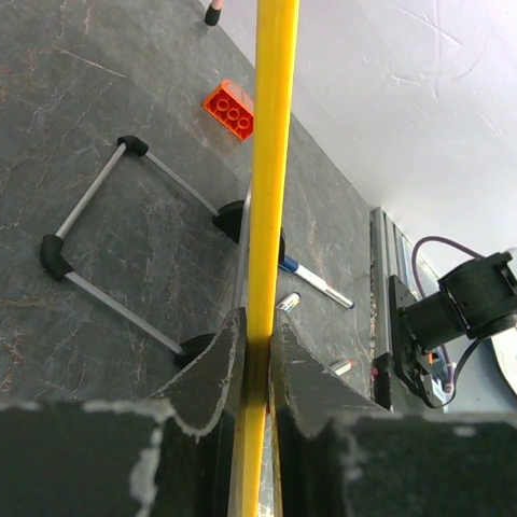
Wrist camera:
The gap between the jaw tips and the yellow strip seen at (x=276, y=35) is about 92 mm.
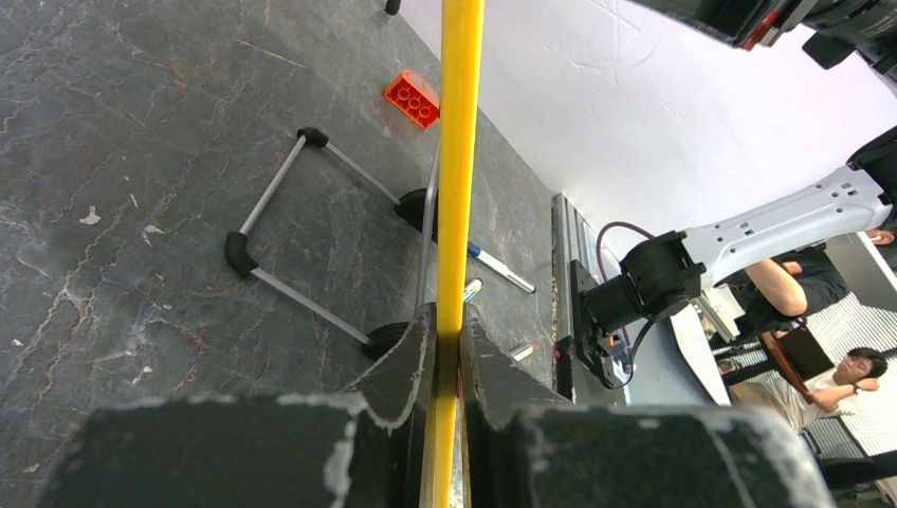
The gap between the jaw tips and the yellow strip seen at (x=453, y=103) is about 82 mm.
